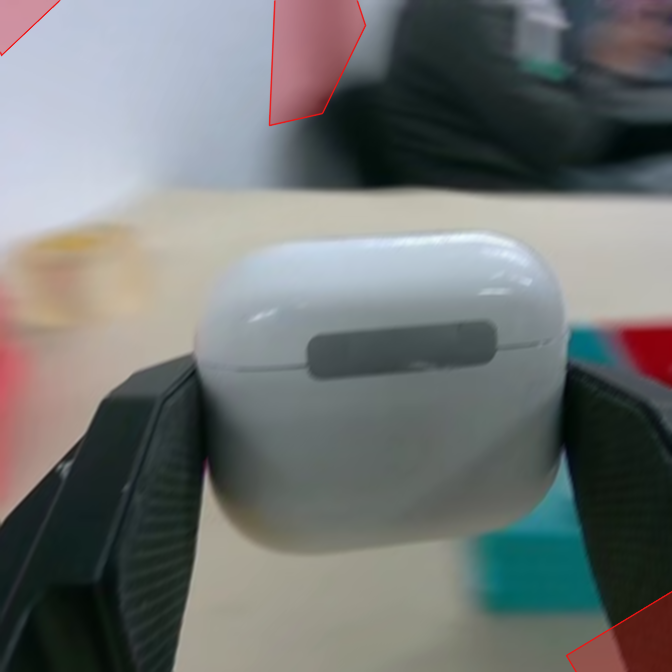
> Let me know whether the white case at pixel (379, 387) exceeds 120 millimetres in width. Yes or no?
No.
